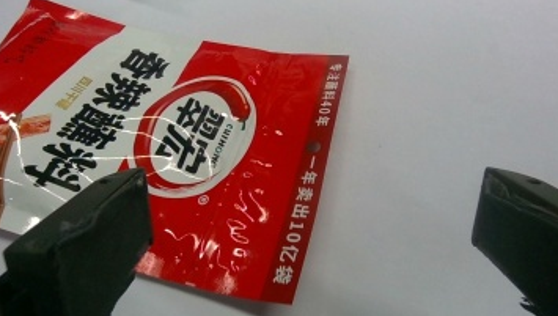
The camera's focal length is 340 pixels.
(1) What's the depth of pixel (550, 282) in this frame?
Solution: 2.6 inches
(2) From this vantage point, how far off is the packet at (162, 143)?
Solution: 7.2 inches
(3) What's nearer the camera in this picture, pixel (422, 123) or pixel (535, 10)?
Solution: pixel (422, 123)
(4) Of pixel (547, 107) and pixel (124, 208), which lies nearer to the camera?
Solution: pixel (124, 208)
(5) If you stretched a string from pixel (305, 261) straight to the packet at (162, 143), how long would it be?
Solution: 3.8 inches
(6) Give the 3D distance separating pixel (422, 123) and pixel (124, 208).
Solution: 6.9 inches
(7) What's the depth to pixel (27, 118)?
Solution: 6.9 inches
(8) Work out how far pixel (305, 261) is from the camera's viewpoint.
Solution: 6.1 inches
